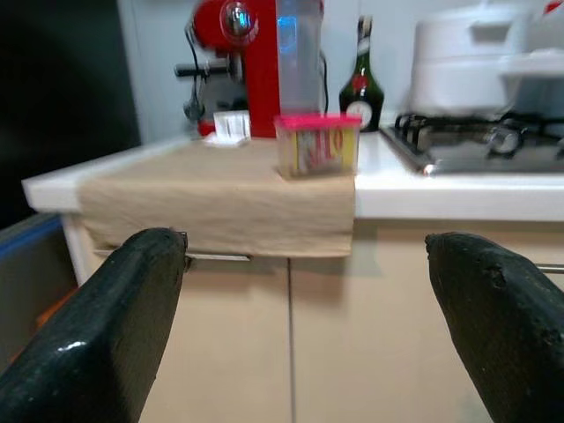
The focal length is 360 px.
**Judging by depth only, is point (508, 179) nearer to the viewer than point (47, 221)? True or false?**
True

**Judging by depth only, is point (511, 376) nearer to the viewer than point (439, 172)? True or false?**
True

**Judging by depth only, is point (436, 271) nearer to the viewer than point (279, 52)? True or false?**
True

**does point (504, 264) sit further than 3.2 cm away from the lens
True or false?**
True

**What is the distance between point (504, 264) and point (511, 376), measured point to point in centimetres? A rough figure will do.**
2

**I'm wondering how far point (439, 172) is from point (47, 221). (in centimetres) A rough figure will do.**
55

